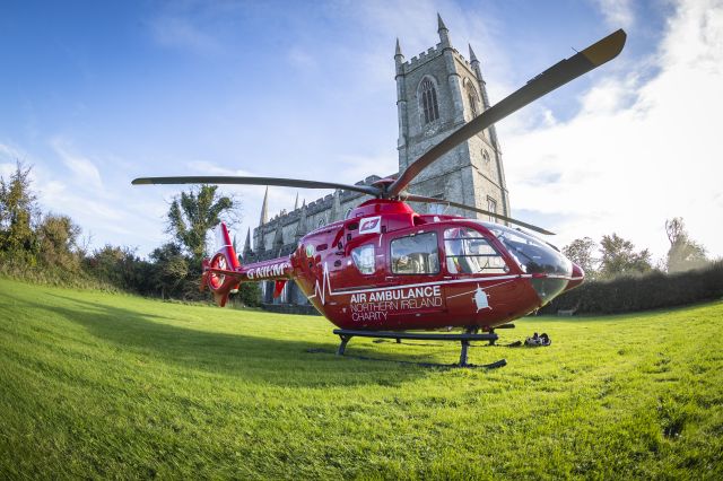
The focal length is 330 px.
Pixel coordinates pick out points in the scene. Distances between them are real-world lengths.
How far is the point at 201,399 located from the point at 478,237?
4.32 m

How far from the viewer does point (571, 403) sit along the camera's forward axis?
2.89 metres

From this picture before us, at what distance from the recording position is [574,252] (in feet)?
151

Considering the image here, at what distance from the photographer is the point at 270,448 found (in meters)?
2.24

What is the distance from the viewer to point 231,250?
411 inches

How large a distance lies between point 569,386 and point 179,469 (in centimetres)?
359

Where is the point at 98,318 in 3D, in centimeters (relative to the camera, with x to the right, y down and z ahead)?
(-597, 178, 748)

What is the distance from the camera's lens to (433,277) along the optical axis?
212 inches

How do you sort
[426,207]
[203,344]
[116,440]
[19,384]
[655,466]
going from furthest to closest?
[426,207], [203,344], [19,384], [116,440], [655,466]

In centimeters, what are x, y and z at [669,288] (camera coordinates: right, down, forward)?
(1739, 271, 1859)

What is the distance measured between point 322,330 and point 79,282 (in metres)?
16.7

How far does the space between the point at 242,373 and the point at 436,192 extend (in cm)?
2296

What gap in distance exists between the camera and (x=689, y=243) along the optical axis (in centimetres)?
3819

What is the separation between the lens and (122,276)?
23.1 m

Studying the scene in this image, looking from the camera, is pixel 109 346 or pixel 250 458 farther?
pixel 109 346

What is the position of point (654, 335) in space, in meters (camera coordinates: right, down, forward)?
(5.72, 1.86, 6.43)

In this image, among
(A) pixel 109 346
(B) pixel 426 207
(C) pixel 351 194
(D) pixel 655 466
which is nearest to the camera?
(D) pixel 655 466

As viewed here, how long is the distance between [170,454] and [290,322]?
1137 centimetres

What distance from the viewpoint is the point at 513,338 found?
27.8 ft

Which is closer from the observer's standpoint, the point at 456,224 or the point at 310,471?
the point at 310,471

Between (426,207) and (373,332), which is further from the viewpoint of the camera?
(426,207)

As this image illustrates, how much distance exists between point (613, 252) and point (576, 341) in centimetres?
4546

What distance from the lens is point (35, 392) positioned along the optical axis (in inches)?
108
